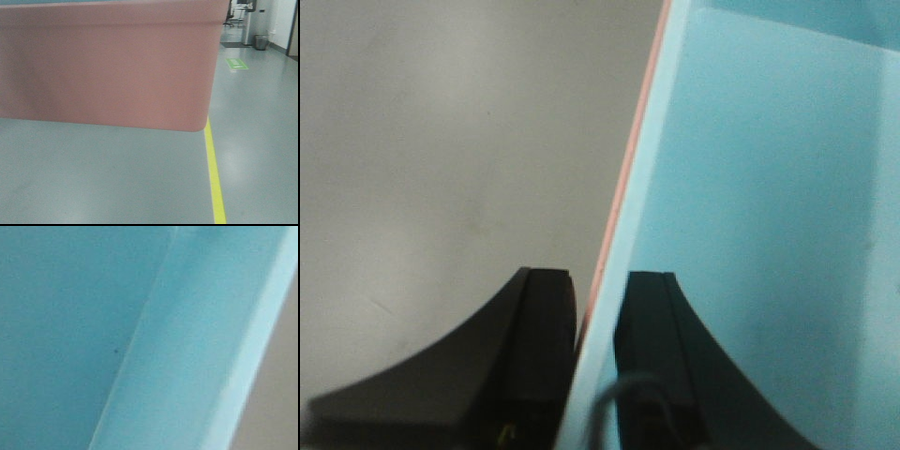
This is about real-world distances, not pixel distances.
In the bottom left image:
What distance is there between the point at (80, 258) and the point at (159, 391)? about 2.9 inches
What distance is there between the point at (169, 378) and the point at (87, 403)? about 2.3 inches
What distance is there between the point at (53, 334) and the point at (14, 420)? about 1.2 inches
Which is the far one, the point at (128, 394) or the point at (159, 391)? the point at (128, 394)
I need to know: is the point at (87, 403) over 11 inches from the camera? no
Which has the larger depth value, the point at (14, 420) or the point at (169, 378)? the point at (14, 420)
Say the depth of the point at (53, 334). about 6.7 inches
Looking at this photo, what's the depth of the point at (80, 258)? about 6.9 inches
